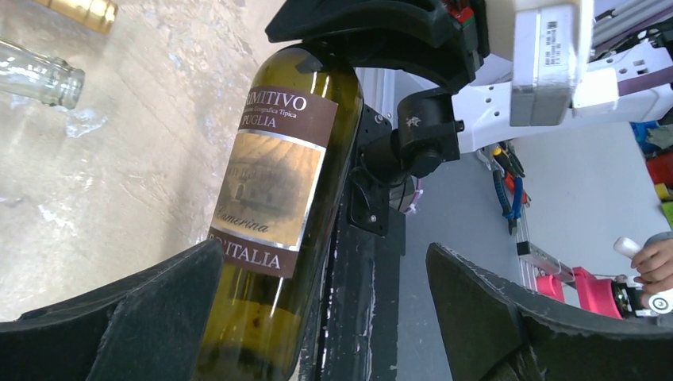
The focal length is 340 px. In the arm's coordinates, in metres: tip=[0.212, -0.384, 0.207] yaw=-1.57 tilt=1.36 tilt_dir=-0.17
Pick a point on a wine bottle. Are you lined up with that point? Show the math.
Wine bottle: at (276, 208)
Spot straight below the gripper: (274, 267)
Error right in the picture ≈ -0.007 m
Error up in the picture ≈ 0.028 m
Picture right, in the arm's axes = (cos(yaw), sin(yaw)) = (cos(-1.57), sin(-1.57)) = (0.001, -1.000)
Picture up, in the arm's axes = (-sin(yaw), cos(yaw)) = (1.000, 0.001)
Move = error right × picture right + error up × picture up = -0.007 × (0.001, -1.000) + 0.028 × (1.000, 0.001) = (0.028, 0.007) m
Target = tip + move = (0.212, -0.384) + (0.028, 0.007) = (0.240, -0.377) m
Distance to move = √(0.028² + 0.007²) = 0.029 m
Lined up (within 0.02 m)? 0.029 ≥ 0.02, so no
